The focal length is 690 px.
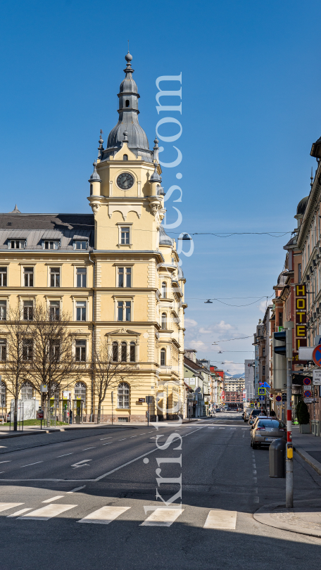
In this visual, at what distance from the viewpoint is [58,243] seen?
7006cm

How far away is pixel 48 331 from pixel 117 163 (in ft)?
60.6

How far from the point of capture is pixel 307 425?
46.6 meters

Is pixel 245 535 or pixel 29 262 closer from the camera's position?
pixel 245 535

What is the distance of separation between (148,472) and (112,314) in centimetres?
4797

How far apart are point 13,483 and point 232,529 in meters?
7.43

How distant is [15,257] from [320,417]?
38685 mm

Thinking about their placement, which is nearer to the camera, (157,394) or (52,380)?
(52,380)

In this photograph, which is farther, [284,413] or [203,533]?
[284,413]

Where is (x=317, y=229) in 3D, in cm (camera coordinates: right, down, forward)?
(971, -345, 4241)

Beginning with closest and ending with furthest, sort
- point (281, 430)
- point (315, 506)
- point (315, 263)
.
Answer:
point (315, 506)
point (281, 430)
point (315, 263)

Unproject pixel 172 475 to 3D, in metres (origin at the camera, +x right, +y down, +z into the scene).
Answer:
(0.32, 5.28, 19.05)

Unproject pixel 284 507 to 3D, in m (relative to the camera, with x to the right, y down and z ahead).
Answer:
(2.38, 4.27, 13.18)

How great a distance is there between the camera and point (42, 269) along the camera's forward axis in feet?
226

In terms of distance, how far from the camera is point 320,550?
944cm

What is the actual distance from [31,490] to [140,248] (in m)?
52.8

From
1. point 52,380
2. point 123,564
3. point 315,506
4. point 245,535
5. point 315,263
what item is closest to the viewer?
point 123,564

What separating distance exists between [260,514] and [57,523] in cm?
374

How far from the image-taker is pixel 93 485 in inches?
639

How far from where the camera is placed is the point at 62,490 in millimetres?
15234

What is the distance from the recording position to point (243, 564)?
8516 millimetres

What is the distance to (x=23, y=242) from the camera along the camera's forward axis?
230ft

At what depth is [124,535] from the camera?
1006cm
